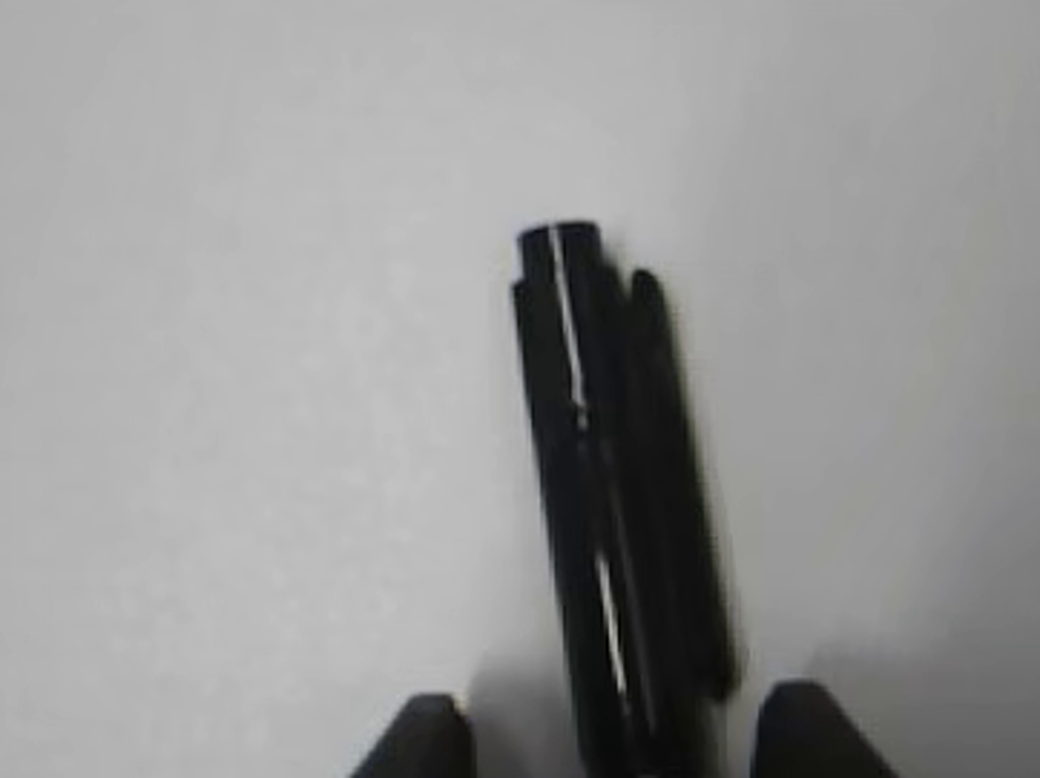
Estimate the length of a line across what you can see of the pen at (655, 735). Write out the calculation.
Real size ≈ 1.1 cm
Edges: (580, 748), (710, 727)
Apparent size = √((710 - 580)² + (748 - 727)²) = 132 px
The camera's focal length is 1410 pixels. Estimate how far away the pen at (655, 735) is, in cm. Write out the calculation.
Distance from the camera = focal length × real size / apparent size = 1410 × 1.1 / 132 = 11.8 cm
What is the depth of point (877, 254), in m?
0.125
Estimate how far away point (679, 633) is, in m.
0.118
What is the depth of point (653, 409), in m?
0.119
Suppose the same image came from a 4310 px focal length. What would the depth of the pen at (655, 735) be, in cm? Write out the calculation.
Distance from the camera = focal length × real size / apparent size = 4310 × 1.1 / 132 = 35.9 cm
